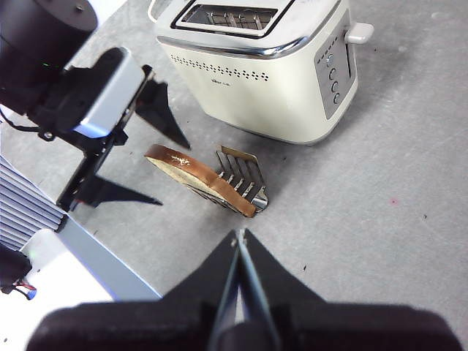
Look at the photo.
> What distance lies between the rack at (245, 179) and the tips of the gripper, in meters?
0.360 m
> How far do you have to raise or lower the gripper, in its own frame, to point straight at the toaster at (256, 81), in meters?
Up: 0.034 m
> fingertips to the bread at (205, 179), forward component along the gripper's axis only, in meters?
0.220 m
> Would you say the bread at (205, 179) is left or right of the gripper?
Left
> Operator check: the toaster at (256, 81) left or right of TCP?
Right
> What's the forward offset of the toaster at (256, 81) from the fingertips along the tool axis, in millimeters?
294 mm
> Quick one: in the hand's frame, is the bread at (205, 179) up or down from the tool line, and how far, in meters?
Down: 0.059 m
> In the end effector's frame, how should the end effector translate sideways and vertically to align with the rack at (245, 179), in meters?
Right: 0.008 m, down: 0.109 m
